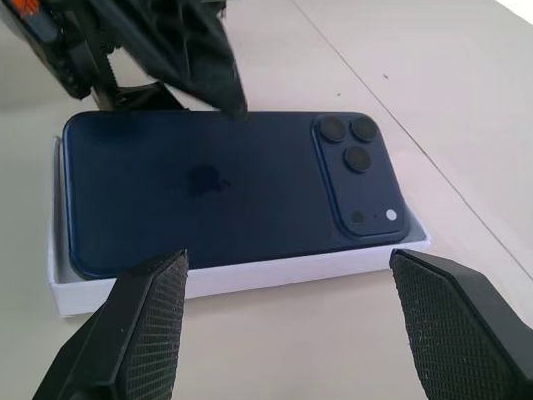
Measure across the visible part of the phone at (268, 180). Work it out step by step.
Actual size ≈ 15.5 cm
Opposite edges: (66, 197), (393, 170)
Apparent size = √((393 − 66)² + (197 − 170)²) = 328 px
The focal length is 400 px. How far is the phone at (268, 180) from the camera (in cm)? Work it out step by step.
Depth = focal length × actual size / apparent size = 400 × 15.5 / 328 = 18.9 cm
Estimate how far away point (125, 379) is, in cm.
6.0
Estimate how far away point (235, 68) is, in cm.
13.0
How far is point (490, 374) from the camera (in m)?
0.062
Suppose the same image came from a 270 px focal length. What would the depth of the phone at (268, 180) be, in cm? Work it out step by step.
Depth = focal length × actual size / apparent size = 270 × 15.5 / 328 = 12.8 cm
